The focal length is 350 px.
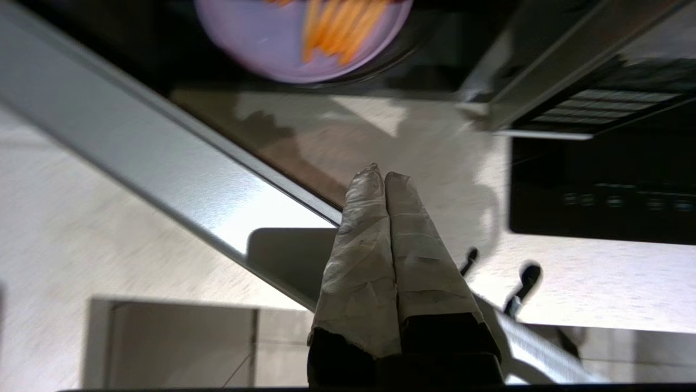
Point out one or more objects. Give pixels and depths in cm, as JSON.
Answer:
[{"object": "plate", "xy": [261, 37], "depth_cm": 35.1}]

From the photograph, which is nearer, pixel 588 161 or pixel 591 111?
pixel 591 111

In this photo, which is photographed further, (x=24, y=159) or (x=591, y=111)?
(x=24, y=159)

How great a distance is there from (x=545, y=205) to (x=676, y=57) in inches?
8.65

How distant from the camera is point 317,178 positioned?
0.414 meters

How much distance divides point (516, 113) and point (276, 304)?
1.041 feet

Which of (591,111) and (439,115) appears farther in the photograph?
(439,115)

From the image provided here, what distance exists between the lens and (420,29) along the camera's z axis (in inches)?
13.30

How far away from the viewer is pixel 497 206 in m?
0.406

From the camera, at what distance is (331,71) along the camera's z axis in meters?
0.334

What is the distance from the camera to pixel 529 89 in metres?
0.289

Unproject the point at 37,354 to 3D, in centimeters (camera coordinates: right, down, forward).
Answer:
(-37.6, 18.3, 42.2)

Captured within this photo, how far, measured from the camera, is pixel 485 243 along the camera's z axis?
40.5 centimetres

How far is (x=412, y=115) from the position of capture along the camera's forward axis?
0.415 m

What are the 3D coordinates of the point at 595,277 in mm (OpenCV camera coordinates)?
(275, 85, 397)

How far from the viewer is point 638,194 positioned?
1.303 feet

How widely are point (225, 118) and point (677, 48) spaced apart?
39.9cm

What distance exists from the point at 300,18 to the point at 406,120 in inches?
6.24
